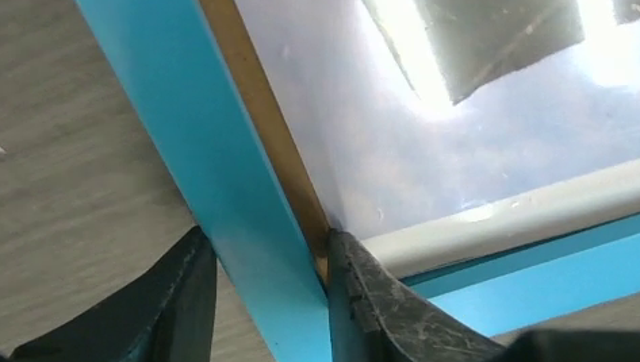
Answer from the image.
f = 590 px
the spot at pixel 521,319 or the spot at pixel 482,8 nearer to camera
The spot at pixel 482,8

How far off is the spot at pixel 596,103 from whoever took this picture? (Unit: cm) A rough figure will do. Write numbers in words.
Fourteen centimetres

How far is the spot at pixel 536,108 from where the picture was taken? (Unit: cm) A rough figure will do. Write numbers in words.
Thirteen centimetres

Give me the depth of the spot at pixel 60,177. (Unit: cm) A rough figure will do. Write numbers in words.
Fourteen centimetres

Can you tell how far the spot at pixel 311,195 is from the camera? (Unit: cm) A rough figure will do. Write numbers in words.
Fourteen centimetres

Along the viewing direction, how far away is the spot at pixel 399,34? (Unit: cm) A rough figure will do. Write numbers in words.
Twelve centimetres

